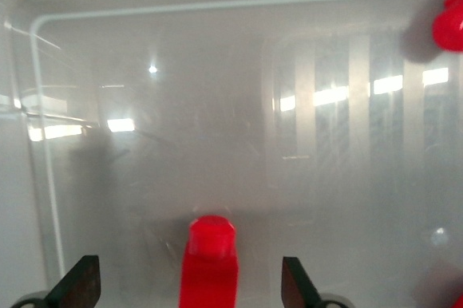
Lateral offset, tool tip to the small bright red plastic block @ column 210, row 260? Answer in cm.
Right by 1.0 cm.
